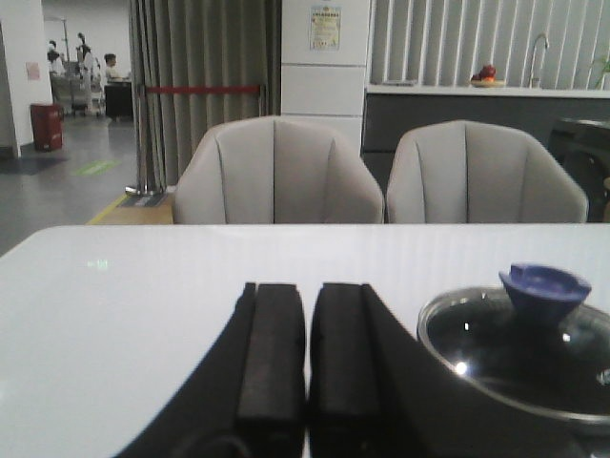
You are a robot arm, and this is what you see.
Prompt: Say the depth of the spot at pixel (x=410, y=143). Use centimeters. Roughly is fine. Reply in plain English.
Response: Approximately 121 centimeters.

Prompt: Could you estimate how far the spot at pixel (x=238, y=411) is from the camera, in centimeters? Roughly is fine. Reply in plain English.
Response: About 7 centimeters.

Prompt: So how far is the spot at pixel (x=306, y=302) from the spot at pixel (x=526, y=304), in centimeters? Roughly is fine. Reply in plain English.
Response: Approximately 32 centimeters.

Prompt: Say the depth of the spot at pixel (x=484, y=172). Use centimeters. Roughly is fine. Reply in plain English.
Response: It's about 123 centimeters away.

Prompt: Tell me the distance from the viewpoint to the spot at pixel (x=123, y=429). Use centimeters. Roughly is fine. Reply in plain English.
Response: About 38 centimeters from the camera.

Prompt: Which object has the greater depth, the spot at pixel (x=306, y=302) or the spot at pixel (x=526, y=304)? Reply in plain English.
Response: The spot at pixel (x=306, y=302) is more distant.

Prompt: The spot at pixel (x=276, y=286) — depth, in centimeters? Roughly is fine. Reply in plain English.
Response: 11 centimeters, roughly.

